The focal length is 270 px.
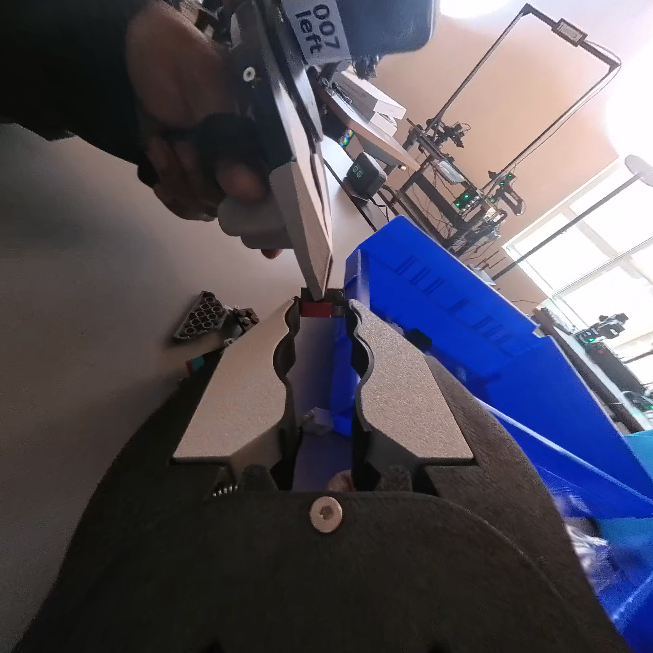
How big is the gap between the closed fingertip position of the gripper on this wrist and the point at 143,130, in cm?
14.7

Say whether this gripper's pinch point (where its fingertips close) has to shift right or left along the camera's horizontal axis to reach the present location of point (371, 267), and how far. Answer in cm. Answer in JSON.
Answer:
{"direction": "right", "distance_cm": 5.3}

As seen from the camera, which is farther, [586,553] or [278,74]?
[586,553]

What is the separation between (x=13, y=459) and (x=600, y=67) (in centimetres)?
441.8

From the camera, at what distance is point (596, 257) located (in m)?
2.887

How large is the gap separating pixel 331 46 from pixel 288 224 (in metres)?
0.128

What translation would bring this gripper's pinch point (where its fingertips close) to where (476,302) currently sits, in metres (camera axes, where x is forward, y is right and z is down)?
(0.189, 0.188, -0.016)

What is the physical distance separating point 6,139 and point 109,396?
0.203 m

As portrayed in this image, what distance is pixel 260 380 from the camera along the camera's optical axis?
0.084 meters

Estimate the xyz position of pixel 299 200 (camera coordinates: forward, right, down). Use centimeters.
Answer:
(13.0, -1.3, -5.9)

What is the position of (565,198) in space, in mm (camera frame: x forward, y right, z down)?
(2949, 2576, -1378)

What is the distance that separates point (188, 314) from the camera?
18.7 centimetres

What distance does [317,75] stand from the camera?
1164 mm

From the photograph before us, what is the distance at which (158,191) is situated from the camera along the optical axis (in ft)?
0.599

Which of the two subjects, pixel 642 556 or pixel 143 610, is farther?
pixel 642 556

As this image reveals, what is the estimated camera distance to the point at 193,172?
0.534ft

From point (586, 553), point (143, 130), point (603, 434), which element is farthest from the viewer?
point (603, 434)

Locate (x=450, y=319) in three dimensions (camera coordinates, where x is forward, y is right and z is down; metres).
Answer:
(0.359, 0.163, -0.009)

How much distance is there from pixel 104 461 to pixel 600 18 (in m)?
4.635

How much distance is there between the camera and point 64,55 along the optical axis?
138 mm

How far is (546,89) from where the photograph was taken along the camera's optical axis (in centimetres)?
282.0

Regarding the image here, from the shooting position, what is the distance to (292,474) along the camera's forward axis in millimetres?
168

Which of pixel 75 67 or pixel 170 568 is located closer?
pixel 170 568

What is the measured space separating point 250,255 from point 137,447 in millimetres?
226

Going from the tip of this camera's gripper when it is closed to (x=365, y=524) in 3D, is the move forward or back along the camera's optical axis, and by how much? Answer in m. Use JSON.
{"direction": "back", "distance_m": 0.104}

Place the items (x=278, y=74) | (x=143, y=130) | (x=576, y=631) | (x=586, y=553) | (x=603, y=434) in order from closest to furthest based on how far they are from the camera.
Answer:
(x=576, y=631)
(x=278, y=74)
(x=143, y=130)
(x=586, y=553)
(x=603, y=434)

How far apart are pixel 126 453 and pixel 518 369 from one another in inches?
17.63
